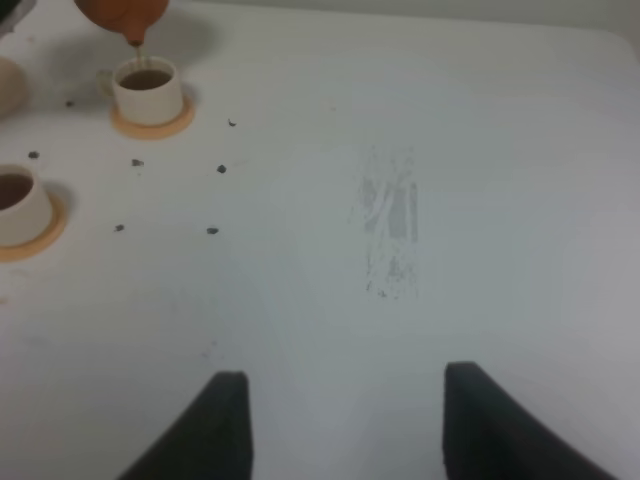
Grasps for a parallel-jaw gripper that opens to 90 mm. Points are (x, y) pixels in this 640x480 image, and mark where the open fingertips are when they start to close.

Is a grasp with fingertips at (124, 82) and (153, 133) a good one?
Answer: Yes

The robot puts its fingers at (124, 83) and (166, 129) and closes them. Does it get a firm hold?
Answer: Yes

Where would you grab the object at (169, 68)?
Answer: [[99, 110], [195, 95]]

